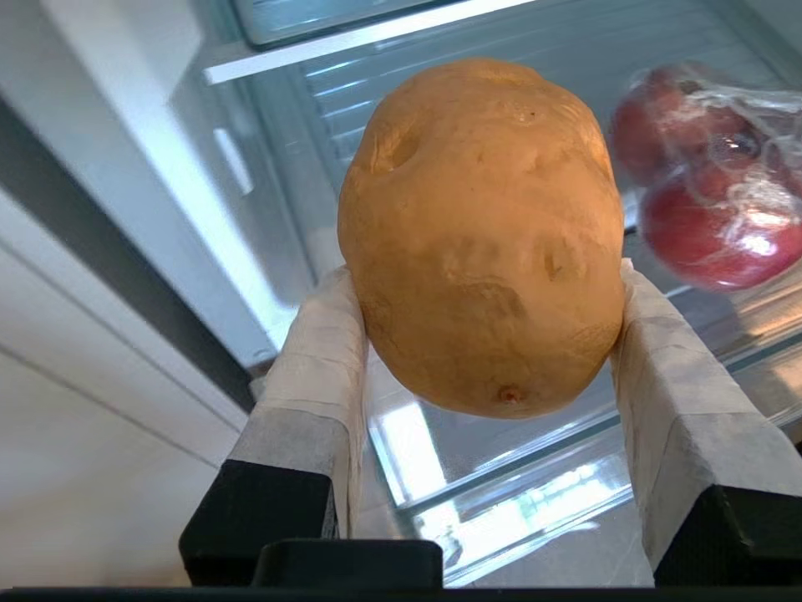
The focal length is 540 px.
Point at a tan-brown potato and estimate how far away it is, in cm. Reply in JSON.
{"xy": [482, 234], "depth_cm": 9.3}
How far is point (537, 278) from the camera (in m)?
0.094
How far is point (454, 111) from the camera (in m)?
0.100
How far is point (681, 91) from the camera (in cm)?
30.9
